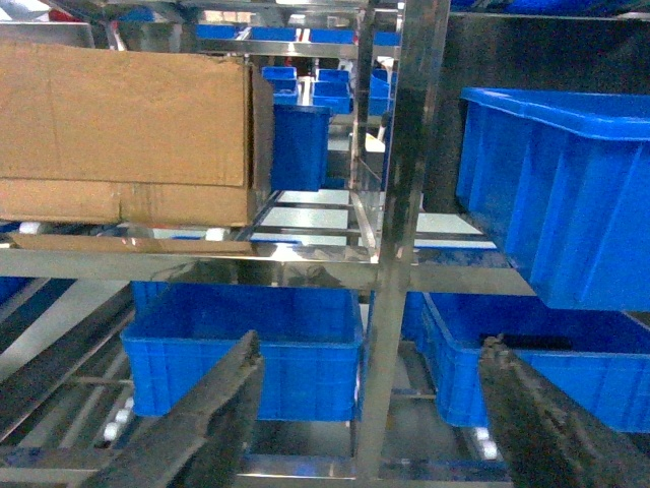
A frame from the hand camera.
What is the distance between the camera and the surface at (600,155) (centimetres)? Leave out the unit. Answer: 32.0
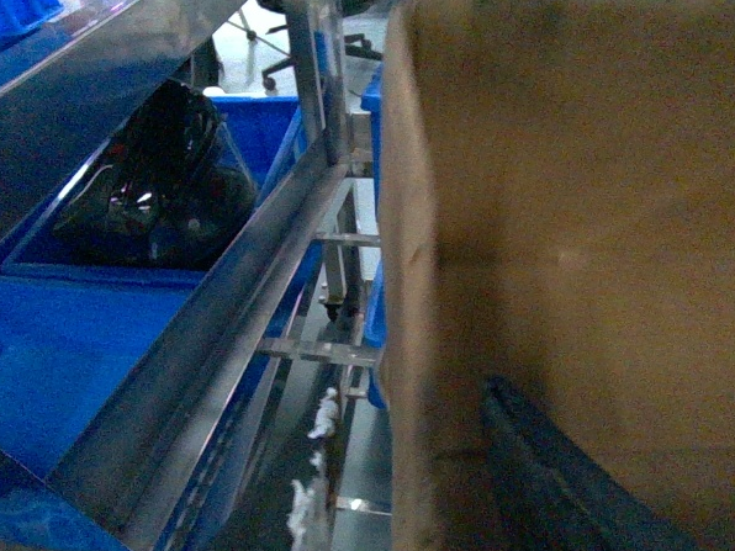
What is the distance between the camera and the surface at (623,317) (centimetres)? Leave out the unit. Answer: 33.0
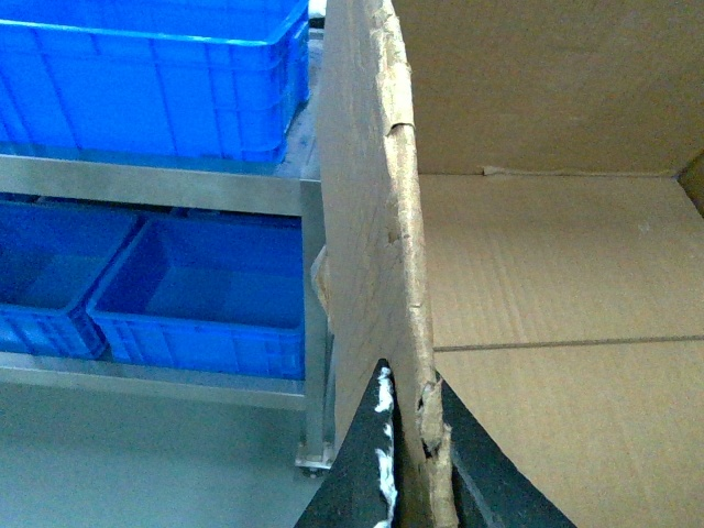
What is the distance between the camera and the steel rack at pixel (154,182) (centimetres)? Leave out the unit. Answer: 57.4
